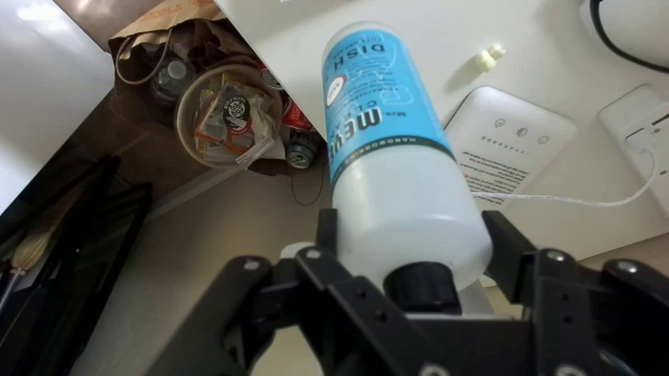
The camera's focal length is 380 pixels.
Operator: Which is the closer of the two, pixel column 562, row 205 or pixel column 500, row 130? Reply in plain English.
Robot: Of pixel column 562, row 205 and pixel column 500, row 130, the shallower in depth is pixel column 500, row 130.
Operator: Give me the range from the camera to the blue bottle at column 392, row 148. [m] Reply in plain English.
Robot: The distance between the lens and the blue bottle at column 392, row 148 is 0.16 metres.
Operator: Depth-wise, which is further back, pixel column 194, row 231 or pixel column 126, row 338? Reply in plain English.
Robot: Ranking pixel column 194, row 231 and pixel column 126, row 338 by depth, the farther comes out as pixel column 194, row 231.
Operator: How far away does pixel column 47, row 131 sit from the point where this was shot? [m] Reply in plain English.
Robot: Looking through the camera, pixel column 47, row 131 is about 0.74 metres away.
